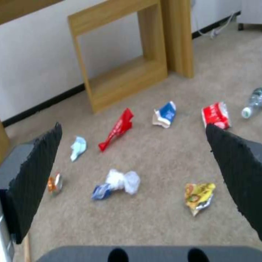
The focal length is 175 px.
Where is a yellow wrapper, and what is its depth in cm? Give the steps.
Pixel: (200, 196)
Endpoints: (184, 199), (211, 199)
Span in pixels = 211 - 184 = 27 px
Real span: about 7.7 cm
Distance from the camera = focal length * real span / span in pixels = 175 * 7.7 / 27 = 49.9 cm
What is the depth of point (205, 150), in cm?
68.0
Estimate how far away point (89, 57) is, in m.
1.548
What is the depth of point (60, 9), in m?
1.392
